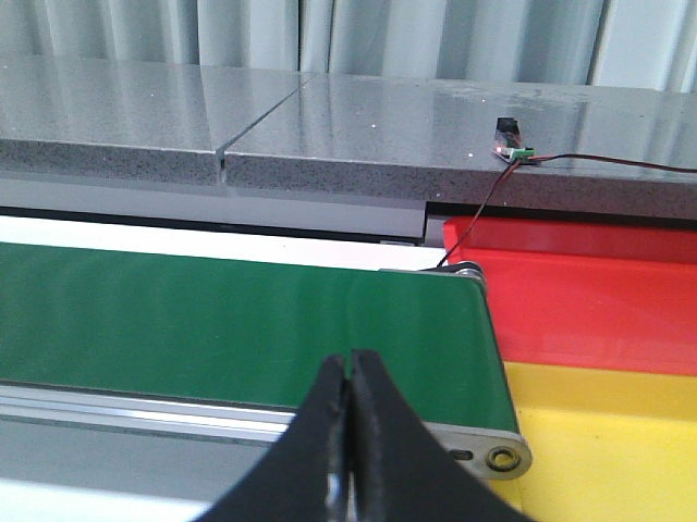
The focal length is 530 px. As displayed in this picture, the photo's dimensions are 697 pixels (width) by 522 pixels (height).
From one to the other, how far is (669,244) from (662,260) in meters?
0.019

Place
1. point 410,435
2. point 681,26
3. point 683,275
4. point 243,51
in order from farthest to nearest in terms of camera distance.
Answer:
1. point 243,51
2. point 681,26
3. point 683,275
4. point 410,435

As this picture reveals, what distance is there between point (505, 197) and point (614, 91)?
2.110 feet

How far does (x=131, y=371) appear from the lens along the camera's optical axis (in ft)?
0.941

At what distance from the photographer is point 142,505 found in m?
0.296

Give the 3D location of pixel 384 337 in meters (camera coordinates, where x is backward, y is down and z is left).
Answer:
(-0.323, 0.054, -0.024)

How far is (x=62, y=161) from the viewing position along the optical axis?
58.6 centimetres

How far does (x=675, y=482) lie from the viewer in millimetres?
317

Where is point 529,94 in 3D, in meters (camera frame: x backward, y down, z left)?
(-0.977, -0.280, -0.334)

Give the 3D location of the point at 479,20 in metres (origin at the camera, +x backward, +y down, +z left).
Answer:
(-1.185, -0.502, -0.295)

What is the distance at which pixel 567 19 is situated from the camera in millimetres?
1152

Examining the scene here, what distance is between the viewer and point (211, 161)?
569mm

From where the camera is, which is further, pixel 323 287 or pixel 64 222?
pixel 64 222

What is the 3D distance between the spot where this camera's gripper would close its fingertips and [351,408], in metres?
0.027

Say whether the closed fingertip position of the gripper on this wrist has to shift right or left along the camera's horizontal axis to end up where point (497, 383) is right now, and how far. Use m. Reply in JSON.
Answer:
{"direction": "right", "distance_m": 0.078}

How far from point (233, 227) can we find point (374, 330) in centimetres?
33.5

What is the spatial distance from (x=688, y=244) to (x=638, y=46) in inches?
28.60

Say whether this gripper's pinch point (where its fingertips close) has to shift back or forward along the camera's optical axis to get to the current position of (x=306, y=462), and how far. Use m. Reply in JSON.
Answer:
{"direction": "back", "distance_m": 0.043}

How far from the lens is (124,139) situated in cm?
59.5

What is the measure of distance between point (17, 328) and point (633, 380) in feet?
1.271

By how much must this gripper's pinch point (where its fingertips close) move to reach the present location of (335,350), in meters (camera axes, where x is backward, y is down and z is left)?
(-0.193, 0.027, 0.008)

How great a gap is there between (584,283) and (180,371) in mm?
406

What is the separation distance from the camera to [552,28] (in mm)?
1175

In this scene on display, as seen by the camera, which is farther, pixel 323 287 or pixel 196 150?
pixel 196 150

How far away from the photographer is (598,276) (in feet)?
1.783

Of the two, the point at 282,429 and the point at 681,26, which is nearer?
the point at 282,429

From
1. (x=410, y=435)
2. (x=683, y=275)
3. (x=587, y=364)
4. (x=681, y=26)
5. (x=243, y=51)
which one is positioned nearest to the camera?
(x=410, y=435)
